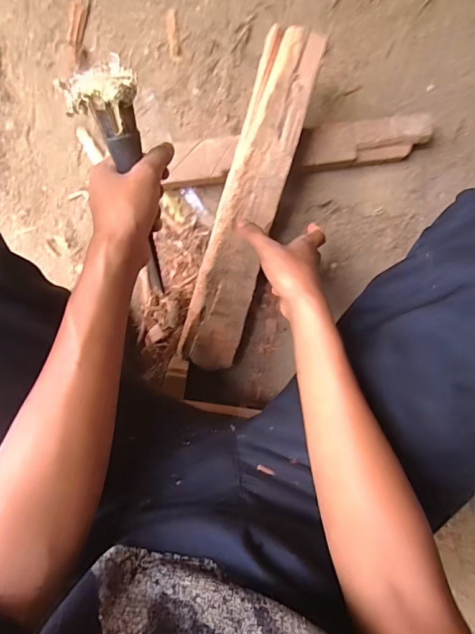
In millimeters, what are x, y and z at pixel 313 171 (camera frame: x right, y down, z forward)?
(110, -212, 596)

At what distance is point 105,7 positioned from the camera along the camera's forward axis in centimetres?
56.6

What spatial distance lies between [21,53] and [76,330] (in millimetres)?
518

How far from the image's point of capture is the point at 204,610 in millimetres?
247

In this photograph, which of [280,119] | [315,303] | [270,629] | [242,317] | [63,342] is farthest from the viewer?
[242,317]

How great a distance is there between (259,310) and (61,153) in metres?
0.364

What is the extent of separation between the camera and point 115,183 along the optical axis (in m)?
0.321

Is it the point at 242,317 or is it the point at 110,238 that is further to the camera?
the point at 242,317

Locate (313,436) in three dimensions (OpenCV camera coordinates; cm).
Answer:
(6.4, 10.1, 34.6)

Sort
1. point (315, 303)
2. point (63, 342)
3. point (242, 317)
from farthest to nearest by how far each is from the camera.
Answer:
1. point (242, 317)
2. point (315, 303)
3. point (63, 342)

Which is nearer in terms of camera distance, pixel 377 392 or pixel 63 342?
pixel 63 342

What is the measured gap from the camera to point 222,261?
0.523 metres

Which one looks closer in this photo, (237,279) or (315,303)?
(315,303)

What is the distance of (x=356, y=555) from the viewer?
0.940 ft

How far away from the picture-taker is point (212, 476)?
35.7 centimetres

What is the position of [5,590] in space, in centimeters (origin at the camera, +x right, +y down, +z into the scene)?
(-12.9, 15.1, 22.6)

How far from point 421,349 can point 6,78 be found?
0.656 meters

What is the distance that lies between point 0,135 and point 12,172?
0.056m

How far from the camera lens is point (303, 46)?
469 mm

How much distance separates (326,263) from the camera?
0.606 m

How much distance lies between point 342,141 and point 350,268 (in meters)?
0.177

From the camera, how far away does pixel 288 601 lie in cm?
27.7

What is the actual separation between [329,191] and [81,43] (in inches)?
16.03
